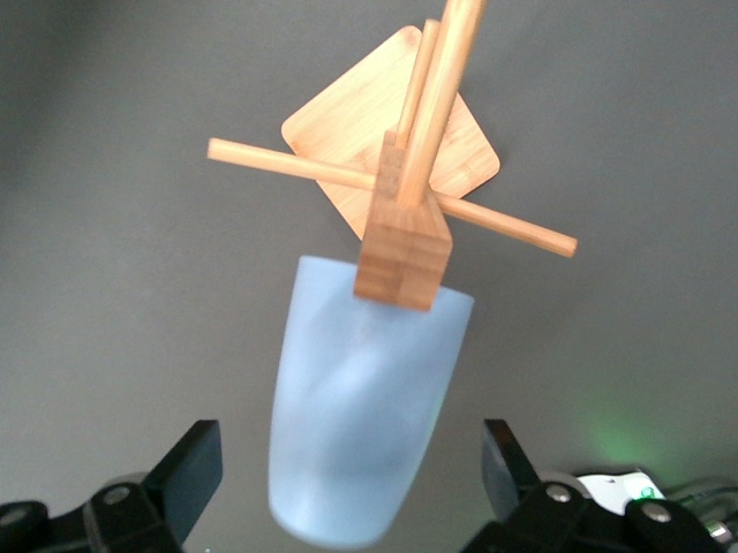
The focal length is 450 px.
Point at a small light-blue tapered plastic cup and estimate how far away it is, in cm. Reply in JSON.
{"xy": [364, 365], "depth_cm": 16.4}
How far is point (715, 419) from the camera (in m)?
0.56
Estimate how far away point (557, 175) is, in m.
0.46
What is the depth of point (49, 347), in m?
0.56
